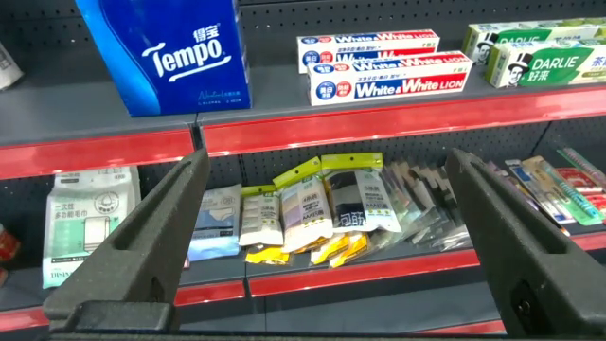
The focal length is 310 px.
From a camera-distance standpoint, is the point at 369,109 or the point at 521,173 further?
the point at 521,173

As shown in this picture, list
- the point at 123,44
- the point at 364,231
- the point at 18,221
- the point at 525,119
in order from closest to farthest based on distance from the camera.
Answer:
1. the point at 123,44
2. the point at 525,119
3. the point at 364,231
4. the point at 18,221

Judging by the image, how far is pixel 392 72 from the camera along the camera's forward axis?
1.261 feet

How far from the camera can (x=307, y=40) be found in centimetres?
45.7

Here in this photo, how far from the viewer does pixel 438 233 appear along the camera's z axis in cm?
70.0

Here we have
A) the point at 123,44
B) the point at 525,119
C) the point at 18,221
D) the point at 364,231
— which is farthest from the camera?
the point at 18,221

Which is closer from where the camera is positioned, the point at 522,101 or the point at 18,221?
the point at 522,101

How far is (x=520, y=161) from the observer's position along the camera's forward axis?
913mm

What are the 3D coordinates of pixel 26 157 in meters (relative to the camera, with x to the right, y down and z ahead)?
(-0.340, -0.018, 0.385)

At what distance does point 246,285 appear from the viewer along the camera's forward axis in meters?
0.69

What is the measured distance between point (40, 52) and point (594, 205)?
131.2 cm

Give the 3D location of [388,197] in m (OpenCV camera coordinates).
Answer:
(0.208, 0.060, 0.721)

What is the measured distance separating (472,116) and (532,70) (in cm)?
10.0

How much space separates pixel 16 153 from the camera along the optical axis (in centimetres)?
38.2

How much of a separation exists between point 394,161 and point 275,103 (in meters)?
0.54

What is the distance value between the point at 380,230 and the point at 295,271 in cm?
20.4

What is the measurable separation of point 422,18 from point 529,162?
0.59 m

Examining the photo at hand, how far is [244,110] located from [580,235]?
2.844 feet

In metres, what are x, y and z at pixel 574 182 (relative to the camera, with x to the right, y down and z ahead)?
(0.769, 0.029, 0.856)

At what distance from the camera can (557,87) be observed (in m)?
0.42

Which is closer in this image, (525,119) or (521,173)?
(525,119)

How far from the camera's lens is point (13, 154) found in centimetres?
38.2

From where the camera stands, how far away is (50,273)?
67.2 centimetres
